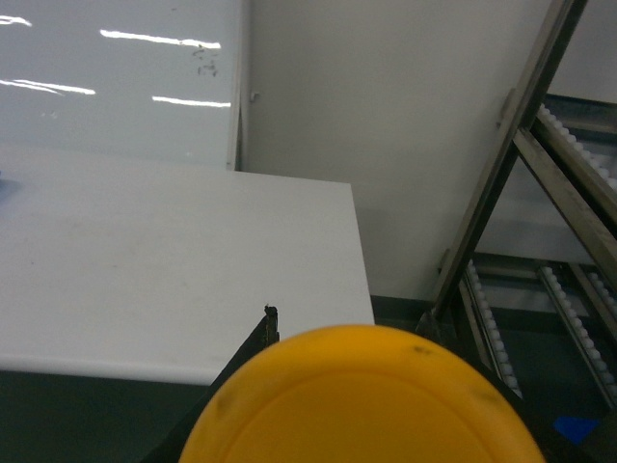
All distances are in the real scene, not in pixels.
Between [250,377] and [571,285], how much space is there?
1.594 metres

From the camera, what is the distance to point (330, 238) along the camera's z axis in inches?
25.78

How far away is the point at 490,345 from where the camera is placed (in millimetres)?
1101

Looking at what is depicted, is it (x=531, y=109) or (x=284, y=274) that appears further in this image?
(x=531, y=109)

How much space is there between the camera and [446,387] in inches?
3.06

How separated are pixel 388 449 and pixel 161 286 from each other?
496 millimetres

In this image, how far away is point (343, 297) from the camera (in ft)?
1.787

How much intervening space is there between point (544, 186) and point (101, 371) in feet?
2.730

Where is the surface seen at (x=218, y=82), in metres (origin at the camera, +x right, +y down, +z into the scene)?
(-0.195, -0.322, 0.775)

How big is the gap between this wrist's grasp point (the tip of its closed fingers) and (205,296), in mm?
440

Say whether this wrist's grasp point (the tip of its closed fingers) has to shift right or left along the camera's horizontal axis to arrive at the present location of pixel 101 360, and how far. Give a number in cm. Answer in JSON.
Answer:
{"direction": "left", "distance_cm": 24.0}

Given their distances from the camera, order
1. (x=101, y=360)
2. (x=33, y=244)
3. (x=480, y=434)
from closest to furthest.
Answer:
(x=480, y=434)
(x=101, y=360)
(x=33, y=244)

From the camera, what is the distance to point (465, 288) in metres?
1.211

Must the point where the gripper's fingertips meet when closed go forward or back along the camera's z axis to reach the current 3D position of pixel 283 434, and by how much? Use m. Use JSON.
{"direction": "back", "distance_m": 0.024}

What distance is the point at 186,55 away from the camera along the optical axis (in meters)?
0.759

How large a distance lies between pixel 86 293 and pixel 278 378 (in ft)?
1.637

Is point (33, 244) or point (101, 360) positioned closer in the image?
point (101, 360)

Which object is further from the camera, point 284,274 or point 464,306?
point 464,306

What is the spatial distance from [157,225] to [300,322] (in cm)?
29.7

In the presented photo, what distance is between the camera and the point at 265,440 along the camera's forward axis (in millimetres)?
72

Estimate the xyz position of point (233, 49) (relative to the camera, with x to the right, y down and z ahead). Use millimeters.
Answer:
(-161, -382, 761)

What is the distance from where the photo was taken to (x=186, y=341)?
1.476 feet

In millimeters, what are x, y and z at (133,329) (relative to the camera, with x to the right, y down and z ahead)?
(-214, 103, 455)

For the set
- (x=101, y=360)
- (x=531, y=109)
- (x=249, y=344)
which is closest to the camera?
(x=249, y=344)

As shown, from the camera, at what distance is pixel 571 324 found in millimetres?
1233

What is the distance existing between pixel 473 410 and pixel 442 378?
0.033 feet

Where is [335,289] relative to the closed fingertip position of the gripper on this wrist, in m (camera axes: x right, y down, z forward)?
(0.021, 0.045, 0.454)
